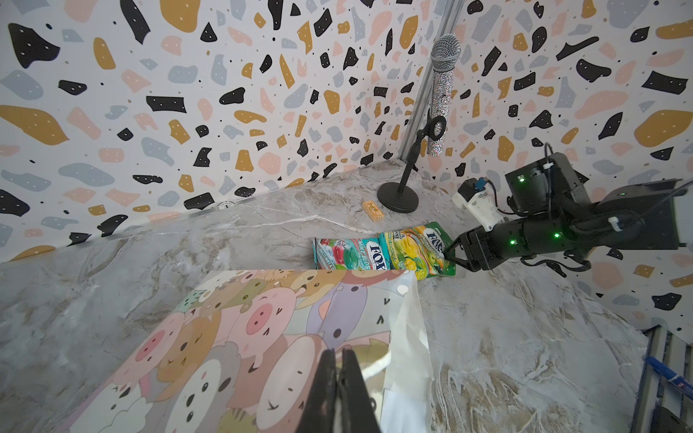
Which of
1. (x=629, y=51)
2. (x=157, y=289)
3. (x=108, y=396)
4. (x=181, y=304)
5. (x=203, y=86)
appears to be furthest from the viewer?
(x=629, y=51)

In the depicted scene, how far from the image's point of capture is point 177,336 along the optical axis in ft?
0.713

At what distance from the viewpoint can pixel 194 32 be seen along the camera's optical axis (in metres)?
0.373

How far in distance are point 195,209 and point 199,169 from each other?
9.2cm

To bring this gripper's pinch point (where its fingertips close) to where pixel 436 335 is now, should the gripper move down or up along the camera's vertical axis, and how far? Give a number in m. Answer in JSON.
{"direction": "down", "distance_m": 0.119}

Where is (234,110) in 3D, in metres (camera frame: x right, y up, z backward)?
(-0.211, 0.216, -0.472)

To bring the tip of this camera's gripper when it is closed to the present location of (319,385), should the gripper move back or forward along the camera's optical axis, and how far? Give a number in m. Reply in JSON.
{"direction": "back", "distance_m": 0.020}

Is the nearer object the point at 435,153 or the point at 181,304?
the point at 181,304

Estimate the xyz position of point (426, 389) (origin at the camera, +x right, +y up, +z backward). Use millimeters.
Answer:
(39, -69, -111)

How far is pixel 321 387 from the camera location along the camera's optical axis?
0.238 ft

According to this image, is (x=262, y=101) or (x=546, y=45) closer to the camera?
(x=262, y=101)

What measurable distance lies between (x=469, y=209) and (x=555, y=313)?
11.24 inches

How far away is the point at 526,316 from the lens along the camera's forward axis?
47.3 centimetres

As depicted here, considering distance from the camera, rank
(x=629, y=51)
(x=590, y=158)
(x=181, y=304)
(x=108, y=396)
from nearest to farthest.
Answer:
(x=108, y=396)
(x=181, y=304)
(x=629, y=51)
(x=590, y=158)

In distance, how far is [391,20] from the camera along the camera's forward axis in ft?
1.827

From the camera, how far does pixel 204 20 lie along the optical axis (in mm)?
372

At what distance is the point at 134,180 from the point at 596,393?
0.861 meters

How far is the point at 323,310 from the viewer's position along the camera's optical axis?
0.159 m

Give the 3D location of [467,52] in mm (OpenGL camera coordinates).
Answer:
(335, 441, -644)

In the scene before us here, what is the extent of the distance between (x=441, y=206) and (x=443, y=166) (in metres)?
0.178

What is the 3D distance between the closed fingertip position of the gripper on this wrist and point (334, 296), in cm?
7.2

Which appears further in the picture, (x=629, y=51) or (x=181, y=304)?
(x=629, y=51)

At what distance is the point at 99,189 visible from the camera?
1.361ft

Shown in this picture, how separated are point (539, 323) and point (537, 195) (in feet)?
0.911

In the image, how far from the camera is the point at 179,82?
0.396m

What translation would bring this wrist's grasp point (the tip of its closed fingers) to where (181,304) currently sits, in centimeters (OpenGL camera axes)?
(-17.6, -2.7, -17.3)

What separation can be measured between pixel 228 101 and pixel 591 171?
2.547 ft
